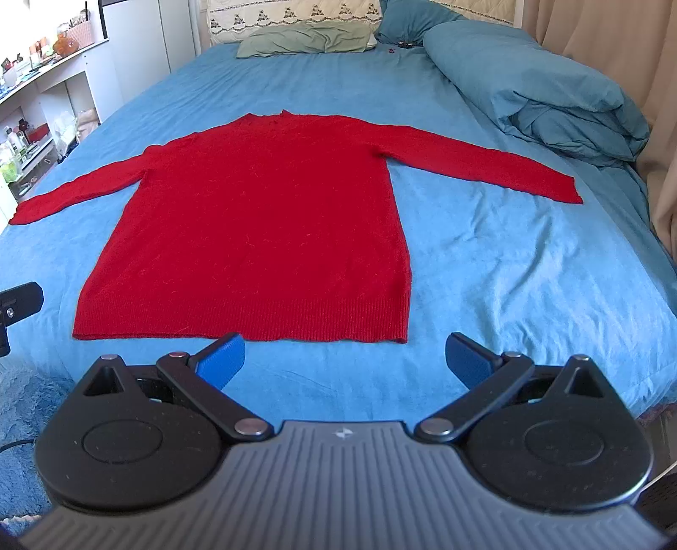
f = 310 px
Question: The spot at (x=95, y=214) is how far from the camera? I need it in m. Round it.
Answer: 0.50 m.

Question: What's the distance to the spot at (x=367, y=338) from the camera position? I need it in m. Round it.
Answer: 0.33 m.

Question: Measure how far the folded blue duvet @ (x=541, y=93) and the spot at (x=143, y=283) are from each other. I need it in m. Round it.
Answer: 0.88 m.

